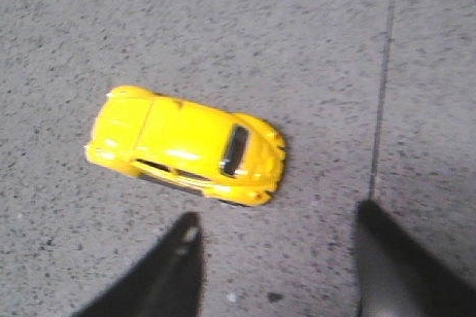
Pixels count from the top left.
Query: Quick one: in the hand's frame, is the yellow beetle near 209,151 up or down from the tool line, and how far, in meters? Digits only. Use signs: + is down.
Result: 0.036
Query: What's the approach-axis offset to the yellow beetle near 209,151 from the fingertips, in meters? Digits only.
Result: 0.125
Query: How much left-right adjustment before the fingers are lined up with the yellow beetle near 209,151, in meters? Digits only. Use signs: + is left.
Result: 0.035
